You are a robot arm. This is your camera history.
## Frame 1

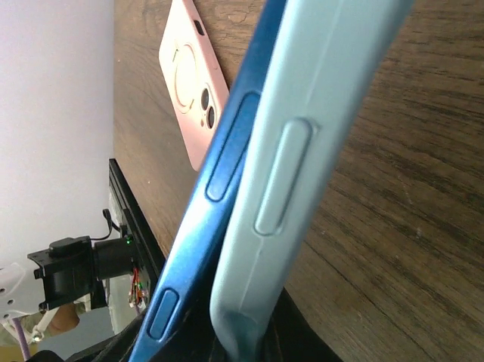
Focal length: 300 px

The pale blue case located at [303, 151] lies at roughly 3.9 cm from the camera.
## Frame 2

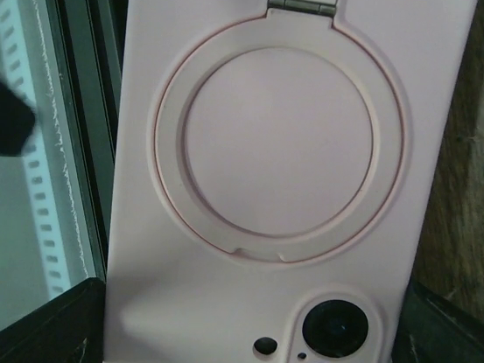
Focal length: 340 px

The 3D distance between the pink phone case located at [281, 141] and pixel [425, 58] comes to 3.5 cm.
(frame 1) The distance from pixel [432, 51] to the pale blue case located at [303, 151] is 9.3 cm.
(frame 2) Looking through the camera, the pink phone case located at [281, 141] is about 7.7 cm away.
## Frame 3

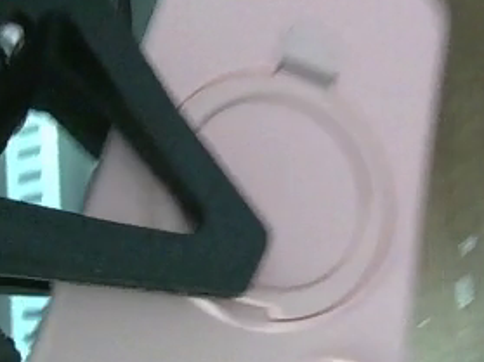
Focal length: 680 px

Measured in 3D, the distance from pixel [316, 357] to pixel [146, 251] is 4.4 cm.
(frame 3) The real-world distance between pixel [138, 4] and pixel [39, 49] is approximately 19.1 cm.
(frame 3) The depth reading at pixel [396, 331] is 13.9 cm.
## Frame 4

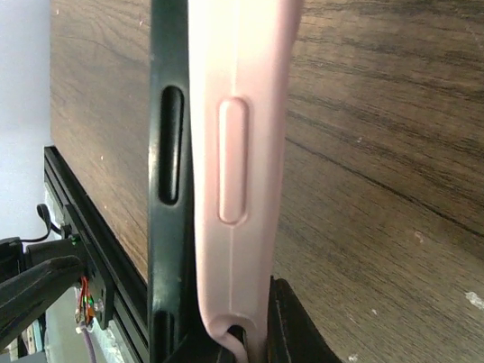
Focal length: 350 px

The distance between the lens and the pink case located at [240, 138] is 4.4 cm.
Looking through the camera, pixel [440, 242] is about 11.3 cm away.
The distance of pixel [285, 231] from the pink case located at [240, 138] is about 13.2 cm.
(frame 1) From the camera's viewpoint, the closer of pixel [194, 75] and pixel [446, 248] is pixel [446, 248].
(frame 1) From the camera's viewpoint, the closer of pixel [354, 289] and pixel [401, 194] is pixel [401, 194].
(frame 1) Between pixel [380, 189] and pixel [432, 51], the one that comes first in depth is pixel [432, 51].
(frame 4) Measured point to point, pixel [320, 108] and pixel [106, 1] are 29.3 cm apart.
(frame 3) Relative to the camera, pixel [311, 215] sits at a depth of 13.9 cm.
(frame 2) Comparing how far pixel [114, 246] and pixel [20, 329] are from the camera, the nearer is pixel [20, 329].
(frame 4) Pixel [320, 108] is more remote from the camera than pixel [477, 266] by 4.1 cm.
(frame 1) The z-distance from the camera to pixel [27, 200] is 66.6 cm.
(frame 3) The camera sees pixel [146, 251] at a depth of 11.3 cm.
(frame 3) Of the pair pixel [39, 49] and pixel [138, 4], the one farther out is pixel [138, 4].
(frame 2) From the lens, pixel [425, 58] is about 7.2 cm away.
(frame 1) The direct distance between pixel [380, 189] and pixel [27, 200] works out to 77.2 cm.
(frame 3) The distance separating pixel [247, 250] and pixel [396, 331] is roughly 4.0 cm.
